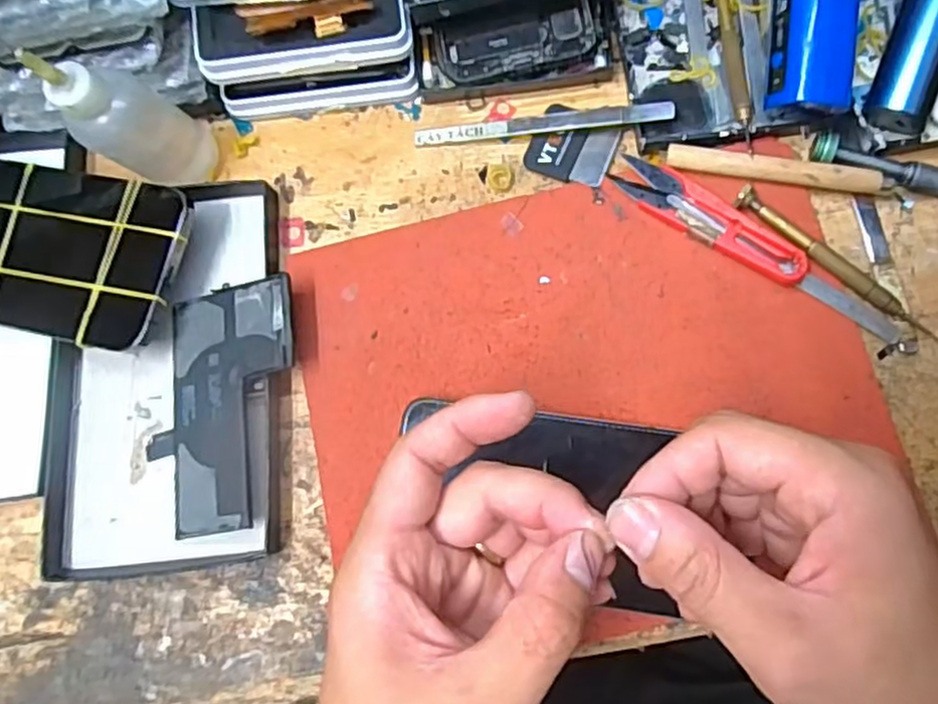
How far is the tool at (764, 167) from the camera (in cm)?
34.0
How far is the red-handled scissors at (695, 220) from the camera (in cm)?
33.6
